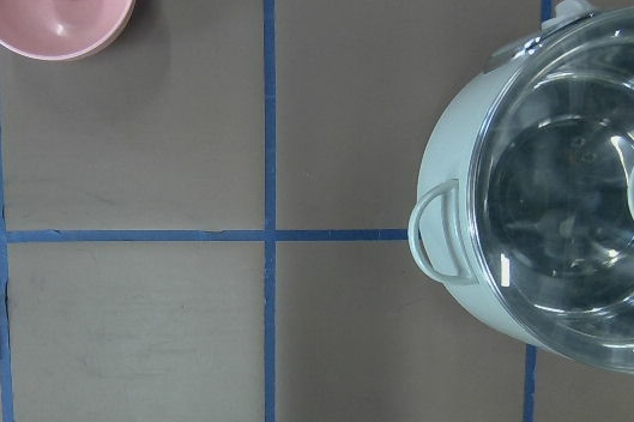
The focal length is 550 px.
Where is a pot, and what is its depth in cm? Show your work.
Pixel: (450, 162)
Opposite edges: (529, 36), (529, 345)
Size in the image = 345 − 36 = 309 px
Actual size ≈ 21.5 cm
Distance from the camera = focal length × actual size ÷ size in the image = 550 × 21.5 ÷ 309 = 38.3 cm
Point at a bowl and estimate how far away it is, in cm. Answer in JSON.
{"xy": [52, 24], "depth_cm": 47.4}
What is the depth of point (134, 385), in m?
0.51
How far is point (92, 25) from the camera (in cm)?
47.5
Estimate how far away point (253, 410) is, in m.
0.51
